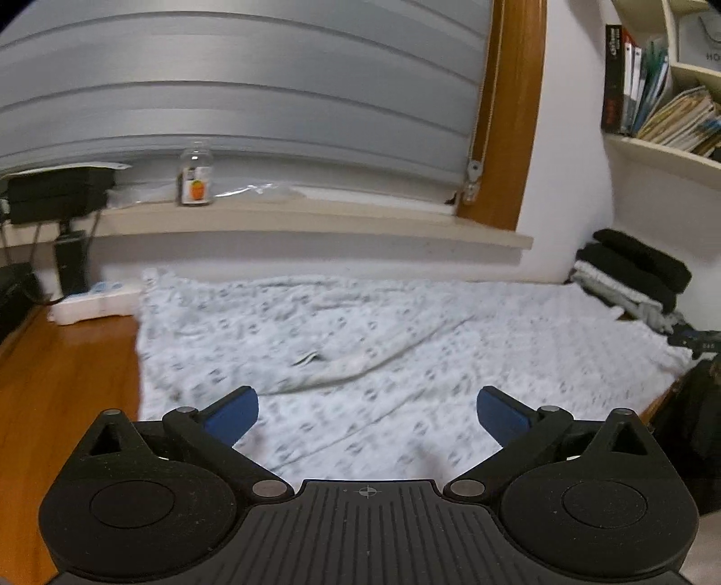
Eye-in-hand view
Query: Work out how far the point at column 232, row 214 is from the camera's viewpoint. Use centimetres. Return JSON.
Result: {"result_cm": 37.4}
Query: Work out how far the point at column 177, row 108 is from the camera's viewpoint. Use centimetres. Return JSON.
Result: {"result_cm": 35.8}
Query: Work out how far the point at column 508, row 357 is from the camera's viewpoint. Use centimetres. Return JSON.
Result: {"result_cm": 35.8}
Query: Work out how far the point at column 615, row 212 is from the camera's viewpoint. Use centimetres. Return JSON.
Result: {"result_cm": 87.7}
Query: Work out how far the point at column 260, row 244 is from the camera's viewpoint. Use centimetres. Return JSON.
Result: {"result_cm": 44.5}
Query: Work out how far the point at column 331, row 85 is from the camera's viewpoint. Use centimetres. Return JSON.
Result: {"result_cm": 44.5}
